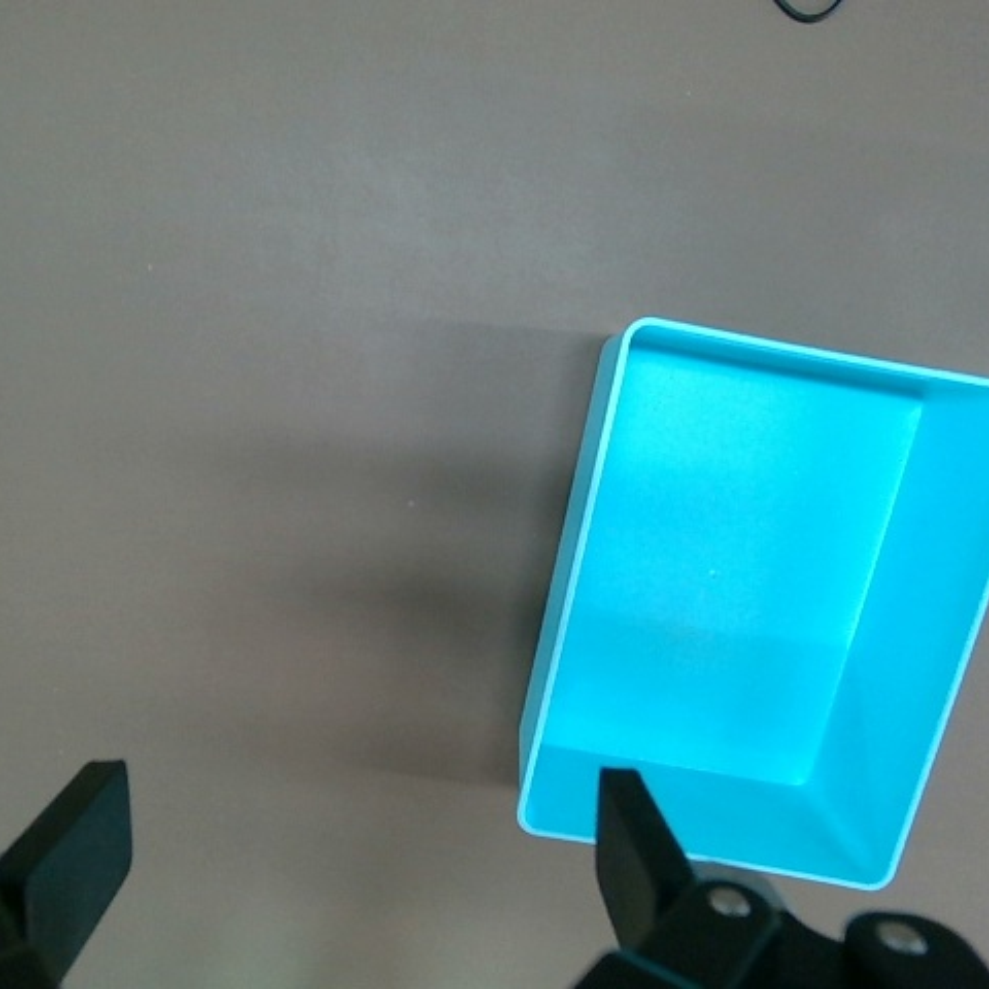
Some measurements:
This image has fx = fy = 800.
Relative to the end effector, the bin at (977, 619) falls on the right.
The bin at (977, 619) has a depth from the camera of 454 mm.
